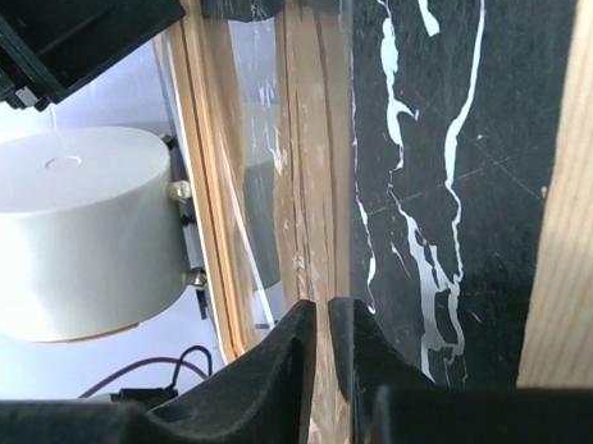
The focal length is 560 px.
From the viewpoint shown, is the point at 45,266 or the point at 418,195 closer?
the point at 418,195

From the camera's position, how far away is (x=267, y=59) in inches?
9.23

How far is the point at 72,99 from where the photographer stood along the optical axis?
78.0cm

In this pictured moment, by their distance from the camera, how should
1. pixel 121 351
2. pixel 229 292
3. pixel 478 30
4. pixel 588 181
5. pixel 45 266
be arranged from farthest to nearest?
pixel 121 351
pixel 45 266
pixel 229 292
pixel 478 30
pixel 588 181

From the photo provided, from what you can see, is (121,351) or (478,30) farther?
(121,351)

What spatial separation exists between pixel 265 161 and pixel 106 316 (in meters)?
0.45

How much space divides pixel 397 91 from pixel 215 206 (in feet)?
0.88

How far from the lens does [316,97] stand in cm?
18.5

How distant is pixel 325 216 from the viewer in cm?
20.5

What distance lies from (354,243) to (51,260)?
510 mm

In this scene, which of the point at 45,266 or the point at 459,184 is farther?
the point at 45,266

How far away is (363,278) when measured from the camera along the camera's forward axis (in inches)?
7.00

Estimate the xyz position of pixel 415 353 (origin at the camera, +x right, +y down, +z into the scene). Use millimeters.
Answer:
(33, 36, 149)

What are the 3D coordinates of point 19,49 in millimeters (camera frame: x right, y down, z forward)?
(-136, -85, 292)

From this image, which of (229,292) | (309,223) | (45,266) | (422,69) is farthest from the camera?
(45,266)

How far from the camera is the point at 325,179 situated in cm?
19.6

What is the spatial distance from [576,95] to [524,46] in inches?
1.14

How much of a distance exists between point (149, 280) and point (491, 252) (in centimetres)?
61.7

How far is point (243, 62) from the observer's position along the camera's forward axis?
27.1 cm

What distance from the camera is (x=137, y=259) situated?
66.0cm

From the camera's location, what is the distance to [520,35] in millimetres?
84

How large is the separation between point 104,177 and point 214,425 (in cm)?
62.4

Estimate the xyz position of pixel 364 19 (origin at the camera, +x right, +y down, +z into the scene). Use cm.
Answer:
(1.7, -5.0, 13.8)
